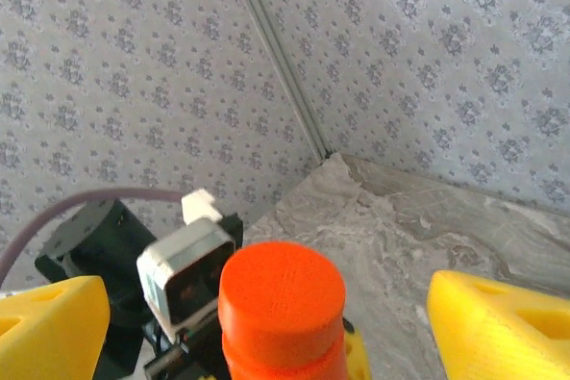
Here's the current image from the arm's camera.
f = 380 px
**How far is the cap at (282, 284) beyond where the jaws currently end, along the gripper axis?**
Around 4.0 centimeters forward.

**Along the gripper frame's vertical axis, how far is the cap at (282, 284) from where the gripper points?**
Move the gripper 3.8 centimeters down.

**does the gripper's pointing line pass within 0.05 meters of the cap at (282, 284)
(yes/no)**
yes

